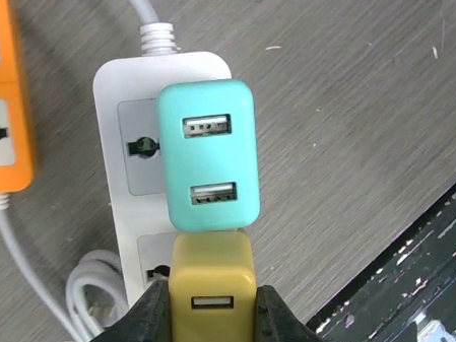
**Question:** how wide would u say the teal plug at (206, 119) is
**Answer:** 2.5 centimeters

